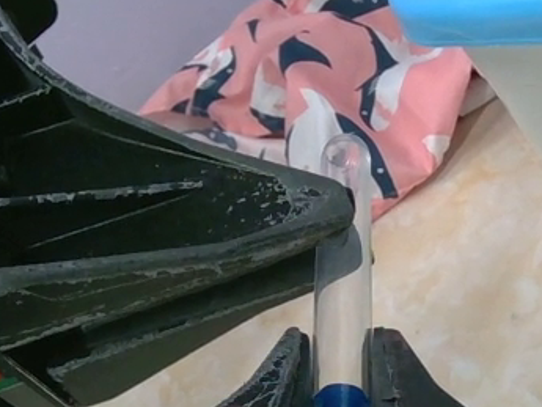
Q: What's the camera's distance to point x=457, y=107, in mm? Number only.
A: 468
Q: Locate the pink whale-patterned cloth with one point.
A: x=329, y=71
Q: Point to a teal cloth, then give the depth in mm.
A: no teal cloth in view
